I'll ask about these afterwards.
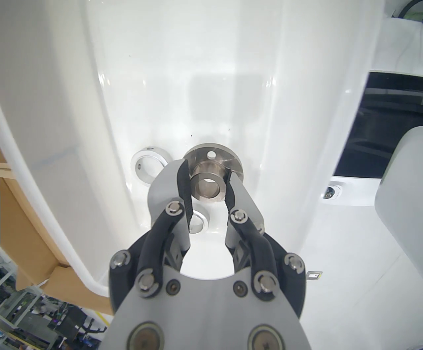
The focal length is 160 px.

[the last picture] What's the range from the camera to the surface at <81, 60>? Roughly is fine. 149 mm
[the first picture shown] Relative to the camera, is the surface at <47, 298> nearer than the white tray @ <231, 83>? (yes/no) no
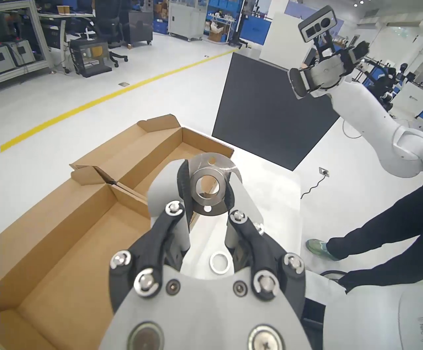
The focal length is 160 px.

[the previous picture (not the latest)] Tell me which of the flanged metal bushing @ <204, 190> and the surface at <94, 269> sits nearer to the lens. the flanged metal bushing @ <204, 190>
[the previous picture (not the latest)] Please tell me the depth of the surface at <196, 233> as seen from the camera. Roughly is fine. 220 mm
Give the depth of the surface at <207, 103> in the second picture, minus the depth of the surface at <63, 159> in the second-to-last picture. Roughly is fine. 2270 mm
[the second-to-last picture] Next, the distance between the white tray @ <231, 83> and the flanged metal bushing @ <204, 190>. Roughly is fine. 100 mm
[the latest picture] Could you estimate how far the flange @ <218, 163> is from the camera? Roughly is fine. 131 mm
